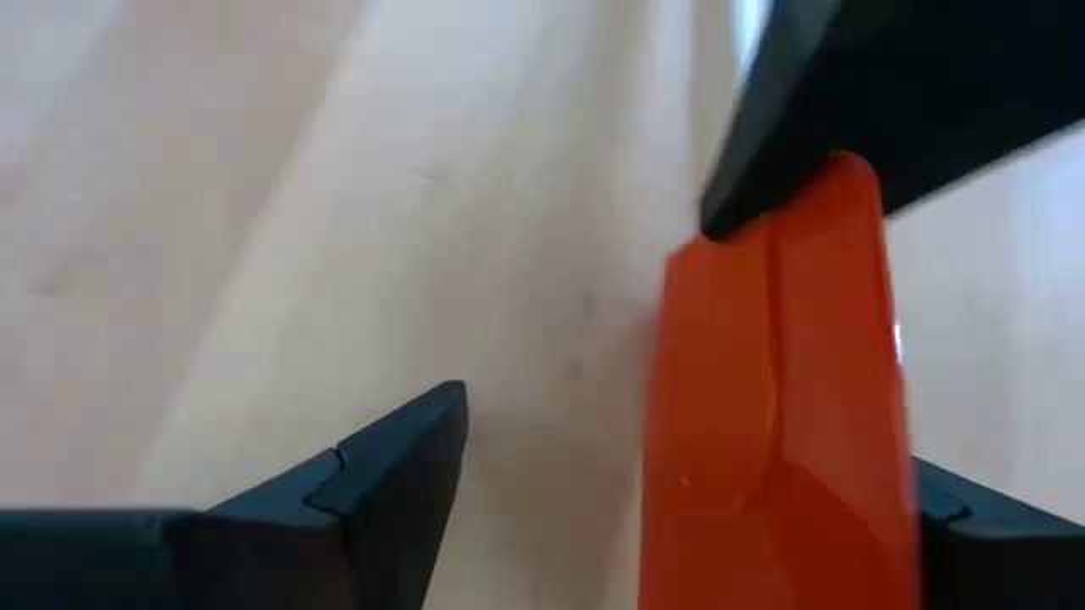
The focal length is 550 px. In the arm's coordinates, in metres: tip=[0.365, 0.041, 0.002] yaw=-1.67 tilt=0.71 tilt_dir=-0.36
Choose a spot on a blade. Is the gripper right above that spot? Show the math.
Blade: at (772, 422)
Where the gripper would land: (586, 412)
Offset right in the image ≈ 0.012 m
Offset up in the image ≈ -0.008 m
Image right, in the arm's axes = (cos(yaw), sin(yaw)) = (cos(-1.67), sin(-1.67)) = (-0.099, -0.995)
Image up, in the arm's axes = (-sin(yaw), cos(yaw)) = (0.995, -0.099)
Move = offset right × image right + offset up × image up = 0.012 × (-0.099, -0.995) + (-0.008) × (0.995, -0.099) = (-0.009, -0.011) m
Target = tip + move = (0.365, 0.041) + (-0.009, -0.011) = (0.356, 0.030) m
Length of the move = √((-0.009)² + (-0.011)²) = 0.014 m
Lined up (within 0.02 m)? 0.014 < 0.02, so yes
